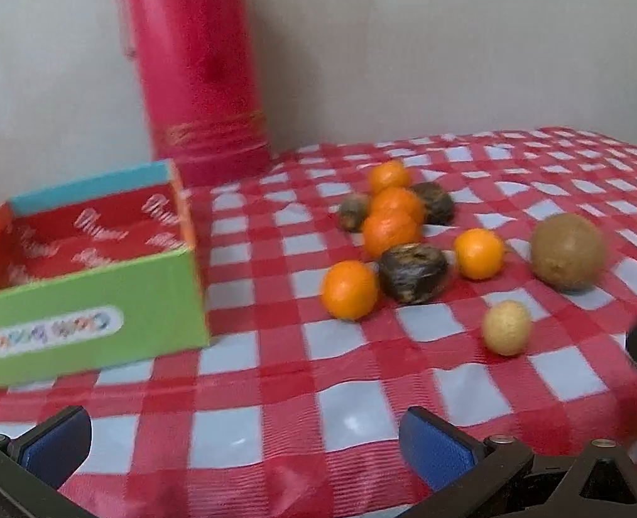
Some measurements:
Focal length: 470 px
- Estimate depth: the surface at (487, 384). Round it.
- approx. 0.20 m
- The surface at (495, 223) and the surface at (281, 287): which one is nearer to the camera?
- the surface at (281, 287)
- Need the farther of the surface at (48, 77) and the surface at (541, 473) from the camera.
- the surface at (48, 77)
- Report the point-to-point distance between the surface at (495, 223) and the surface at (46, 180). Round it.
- approx. 0.62 m
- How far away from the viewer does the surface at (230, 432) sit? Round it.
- approx. 0.19 m
